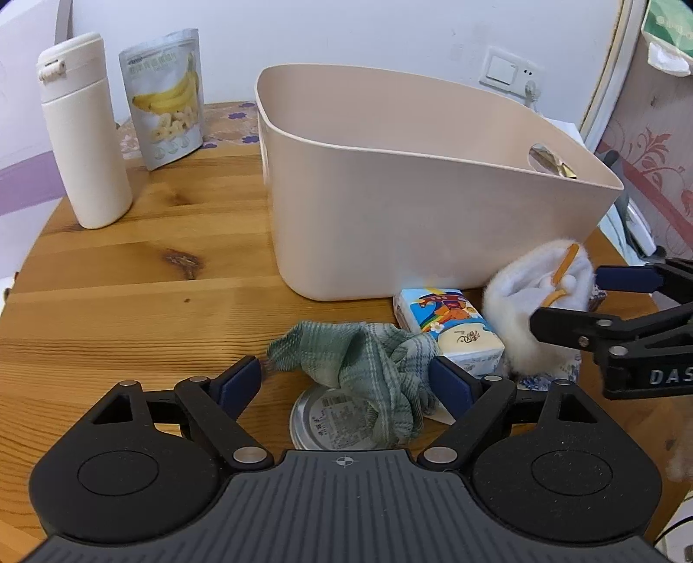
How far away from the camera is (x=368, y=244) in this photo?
0.552 feet

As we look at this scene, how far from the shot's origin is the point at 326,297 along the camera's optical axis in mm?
205

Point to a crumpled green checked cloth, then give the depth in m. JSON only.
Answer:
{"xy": [367, 368], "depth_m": 0.125}

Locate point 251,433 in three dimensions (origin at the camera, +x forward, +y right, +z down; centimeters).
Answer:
(15.4, -5.0, 8.0)

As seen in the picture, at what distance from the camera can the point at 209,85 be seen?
44.4 cm

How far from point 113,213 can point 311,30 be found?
0.427 meters

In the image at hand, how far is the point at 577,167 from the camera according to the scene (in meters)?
0.245

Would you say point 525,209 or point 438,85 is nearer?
point 525,209

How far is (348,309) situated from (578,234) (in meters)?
0.195

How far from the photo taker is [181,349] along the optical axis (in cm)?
18.0

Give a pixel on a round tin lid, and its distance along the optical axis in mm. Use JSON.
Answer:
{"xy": [323, 422], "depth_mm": 156}

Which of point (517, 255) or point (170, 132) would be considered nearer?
point (517, 255)

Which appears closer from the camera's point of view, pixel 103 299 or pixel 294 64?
pixel 103 299

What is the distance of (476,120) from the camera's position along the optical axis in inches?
12.63

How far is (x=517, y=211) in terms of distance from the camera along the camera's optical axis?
165mm

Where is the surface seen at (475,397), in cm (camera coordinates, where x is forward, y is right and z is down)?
(9.8, 4.4, 3.8)

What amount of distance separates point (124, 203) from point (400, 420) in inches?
11.60

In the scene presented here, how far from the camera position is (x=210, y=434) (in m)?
0.067

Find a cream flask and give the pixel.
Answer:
[83,130]

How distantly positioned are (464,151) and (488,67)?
35.5 centimetres
